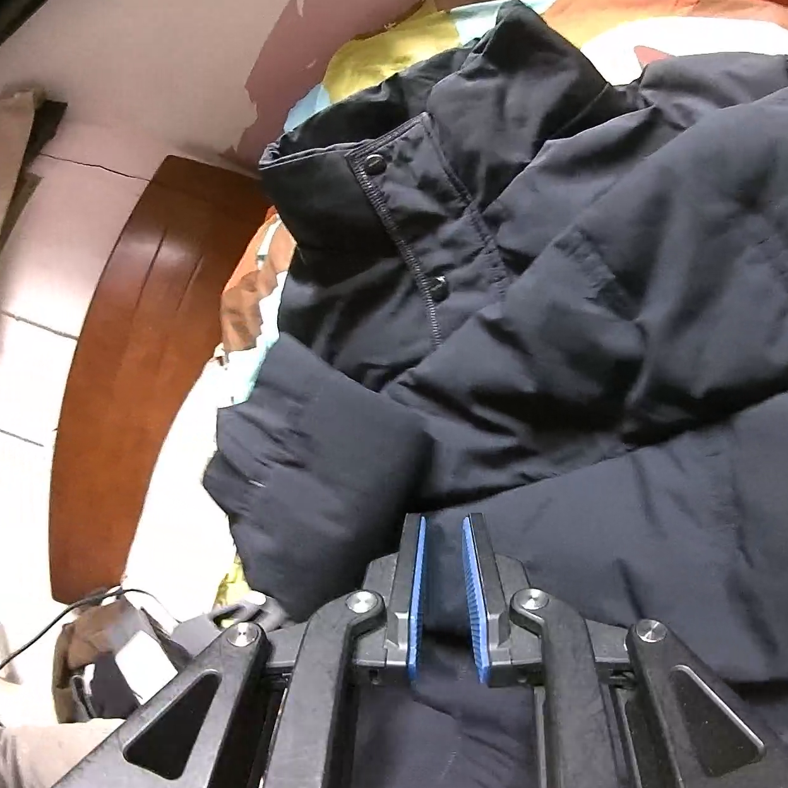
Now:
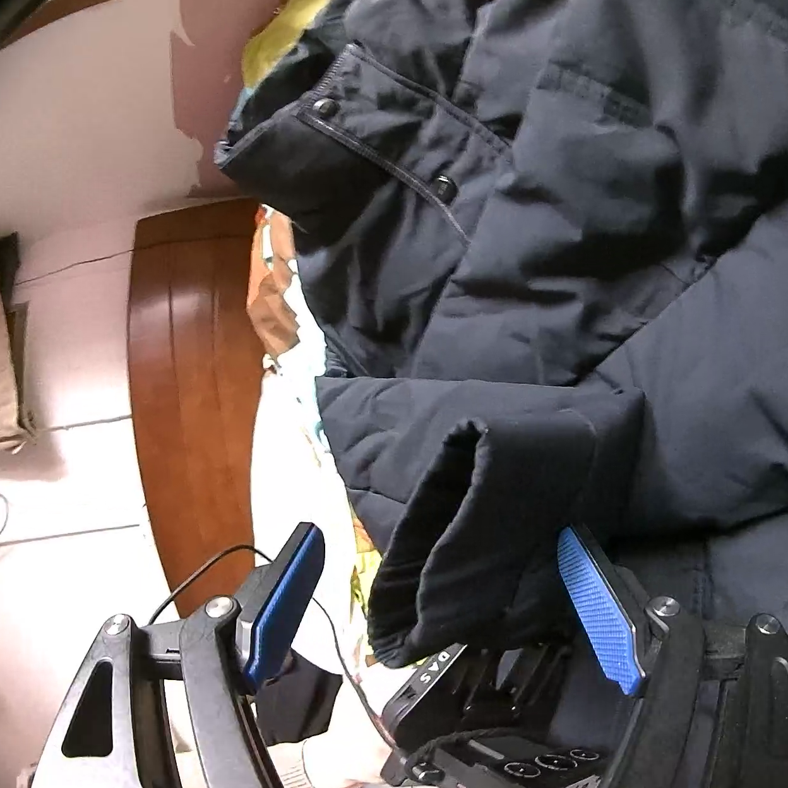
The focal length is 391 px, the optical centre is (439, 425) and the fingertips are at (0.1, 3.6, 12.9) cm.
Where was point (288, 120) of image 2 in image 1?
[338, 157]
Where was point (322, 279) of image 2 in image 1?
[301, 312]
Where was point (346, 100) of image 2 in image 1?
[394, 164]
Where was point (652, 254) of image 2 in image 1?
[586, 423]
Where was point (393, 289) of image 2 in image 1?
[358, 353]
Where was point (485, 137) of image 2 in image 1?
[493, 260]
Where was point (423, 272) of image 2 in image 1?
[388, 351]
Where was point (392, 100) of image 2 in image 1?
[432, 185]
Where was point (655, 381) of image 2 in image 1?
[546, 522]
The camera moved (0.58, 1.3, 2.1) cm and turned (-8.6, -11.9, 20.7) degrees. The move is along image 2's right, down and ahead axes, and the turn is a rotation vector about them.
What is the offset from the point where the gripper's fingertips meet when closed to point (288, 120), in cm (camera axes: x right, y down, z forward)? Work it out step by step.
In image 1: (338, 157)
Lens distortion: too large to triangulate
Depth ≈ 17.1 cm
Right of the camera ≈ -9.3 cm
Down from the camera ≈ -18.7 cm
Offset = (right, down, depth) - fingertips = (-9.3, -18.7, 17.1) - (0.1, 3.6, 12.9) = (-9.4, -22.3, 4.2) cm
Between the fingers? no
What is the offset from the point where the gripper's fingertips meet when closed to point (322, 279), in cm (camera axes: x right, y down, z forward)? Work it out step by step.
In image 1: (301, 312)
Lens distortion: too large to triangulate
Depth ≈ 28.4 cm
Right of the camera ≈ -9.3 cm
Down from the camera ≈ -11.6 cm
Offset = (right, down, depth) - fingertips = (-9.3, -11.6, 28.4) - (0.1, 3.6, 12.9) = (-9.4, -15.2, 15.5) cm
Between the fingers? no
